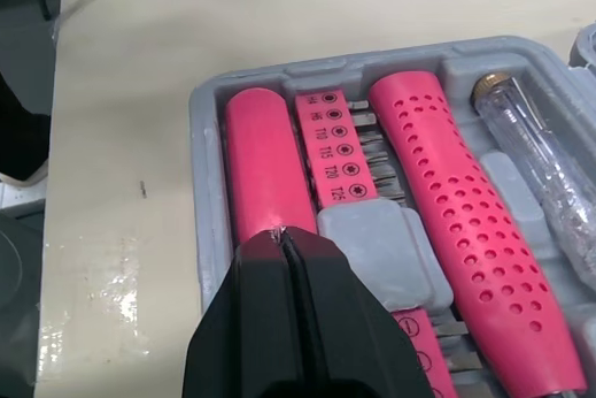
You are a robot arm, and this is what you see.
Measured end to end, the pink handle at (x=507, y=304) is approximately 101 mm.
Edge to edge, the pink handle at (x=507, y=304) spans 23 mm.
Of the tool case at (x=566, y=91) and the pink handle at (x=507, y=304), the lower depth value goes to the pink handle.
